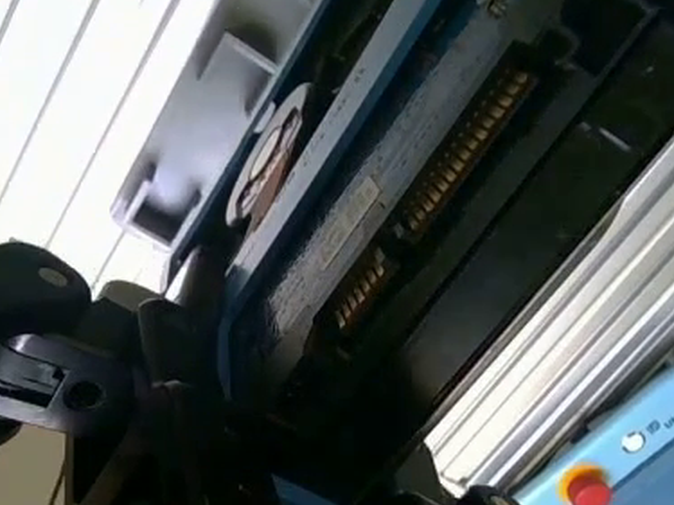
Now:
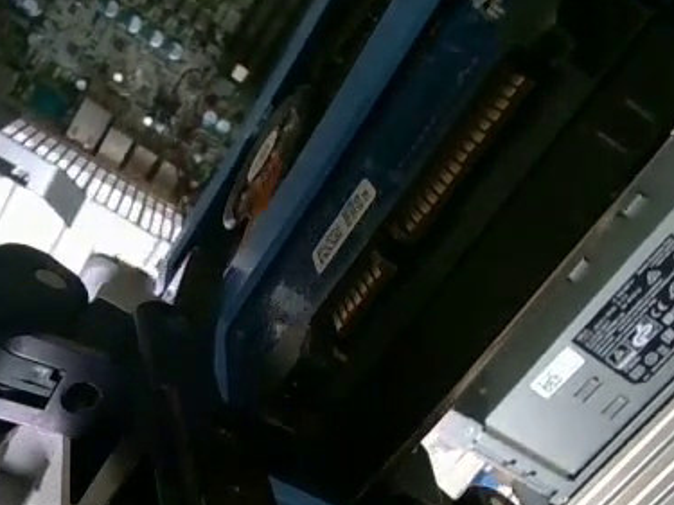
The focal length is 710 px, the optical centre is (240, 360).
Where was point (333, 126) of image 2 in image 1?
moved
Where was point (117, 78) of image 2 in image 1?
out of view
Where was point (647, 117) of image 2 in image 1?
on the gripper
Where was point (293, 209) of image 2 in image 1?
moved
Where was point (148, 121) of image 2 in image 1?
out of view
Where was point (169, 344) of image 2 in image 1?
on the gripper
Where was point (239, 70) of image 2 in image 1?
out of view
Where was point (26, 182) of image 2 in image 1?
out of view
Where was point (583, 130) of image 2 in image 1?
moved
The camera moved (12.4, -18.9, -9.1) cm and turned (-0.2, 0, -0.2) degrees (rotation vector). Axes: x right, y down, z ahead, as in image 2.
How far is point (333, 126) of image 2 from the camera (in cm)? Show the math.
Match in image 1: it moved, so can't triangulate
Depth ≈ 12.4 cm
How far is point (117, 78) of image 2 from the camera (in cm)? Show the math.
Match in image 1: out of view, so can't triangulate
Depth ≈ 40.3 cm
